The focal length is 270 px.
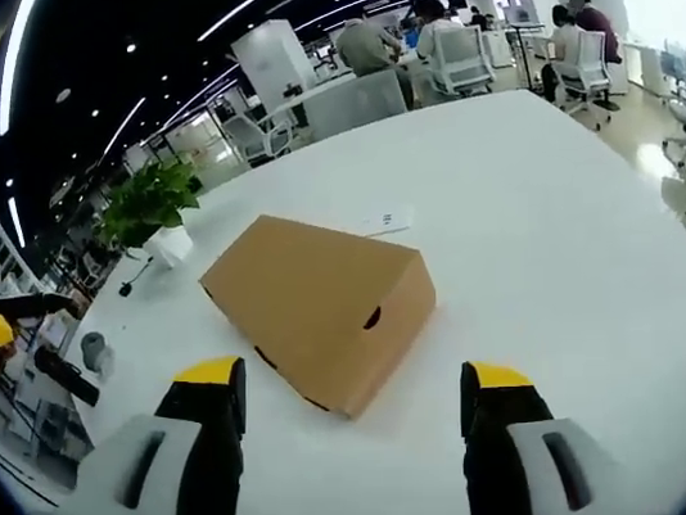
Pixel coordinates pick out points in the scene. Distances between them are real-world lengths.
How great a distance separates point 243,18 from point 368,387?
213.48 inches

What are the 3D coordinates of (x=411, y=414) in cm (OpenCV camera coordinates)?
(6.5, 14.9, 22.0)

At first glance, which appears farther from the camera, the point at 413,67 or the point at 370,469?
the point at 413,67

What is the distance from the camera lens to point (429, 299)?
0.27m

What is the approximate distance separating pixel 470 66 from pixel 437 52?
327 mm

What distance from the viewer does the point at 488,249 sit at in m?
0.31

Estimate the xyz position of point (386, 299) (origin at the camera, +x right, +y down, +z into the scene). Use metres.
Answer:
(0.035, 0.035, 0.220)

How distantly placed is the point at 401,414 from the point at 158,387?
1.447 ft

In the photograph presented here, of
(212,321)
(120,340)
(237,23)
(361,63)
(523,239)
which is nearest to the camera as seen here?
(523,239)

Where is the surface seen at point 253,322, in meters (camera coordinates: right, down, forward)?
(-0.092, 0.069, 0.265)

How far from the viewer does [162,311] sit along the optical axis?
0.58m

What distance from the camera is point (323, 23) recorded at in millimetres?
4273

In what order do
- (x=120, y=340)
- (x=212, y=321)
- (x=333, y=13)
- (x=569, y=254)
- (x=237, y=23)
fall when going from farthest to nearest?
(x=333, y=13) → (x=237, y=23) → (x=120, y=340) → (x=212, y=321) → (x=569, y=254)

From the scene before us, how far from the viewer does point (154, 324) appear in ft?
1.79

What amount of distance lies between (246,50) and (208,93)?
1.36 m

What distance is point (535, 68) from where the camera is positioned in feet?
6.93

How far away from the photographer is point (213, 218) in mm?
884

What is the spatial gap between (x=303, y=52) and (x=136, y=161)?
461.3cm

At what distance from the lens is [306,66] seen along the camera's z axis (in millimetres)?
4308

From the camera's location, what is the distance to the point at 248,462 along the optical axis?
0.765 feet

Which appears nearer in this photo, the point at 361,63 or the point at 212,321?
the point at 212,321

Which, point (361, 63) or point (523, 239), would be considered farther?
point (361, 63)

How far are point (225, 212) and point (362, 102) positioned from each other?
721 millimetres
